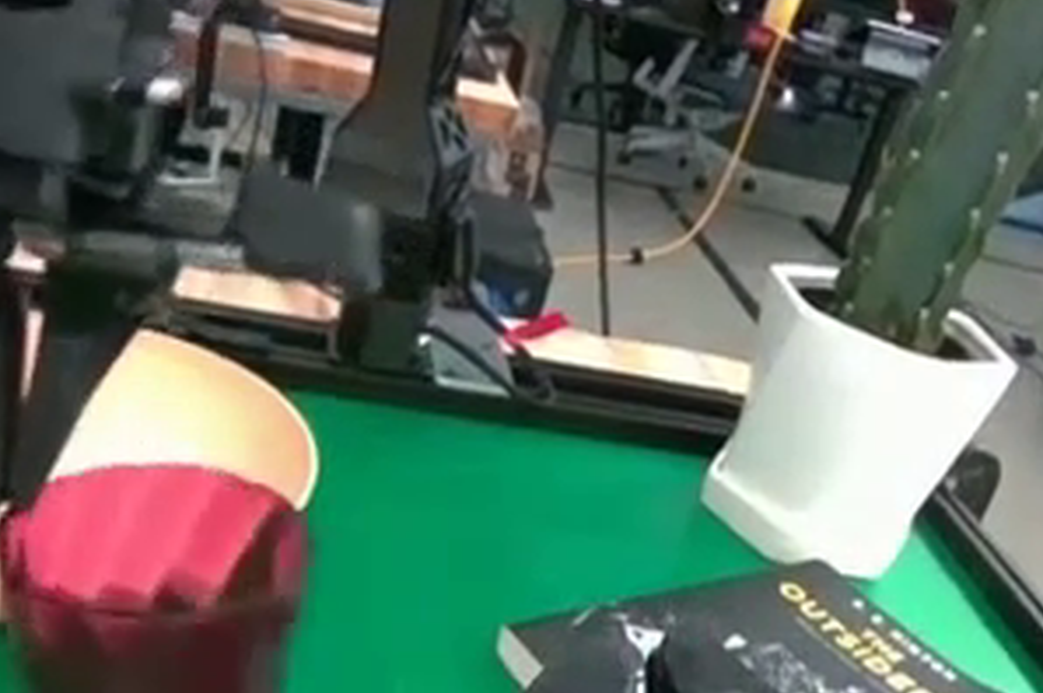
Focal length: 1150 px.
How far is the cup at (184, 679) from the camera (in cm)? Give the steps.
Real size: about 6.6 cm
Edge pixels: (26, 679), (278, 679)
Size in the image = 278 - 26 = 252 px
Depth = focal length * real size / size in the image = 1150 * 6.6 / 252 = 30.1 cm
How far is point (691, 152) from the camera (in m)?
4.231
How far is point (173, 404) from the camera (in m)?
0.594
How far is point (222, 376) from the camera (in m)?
0.599
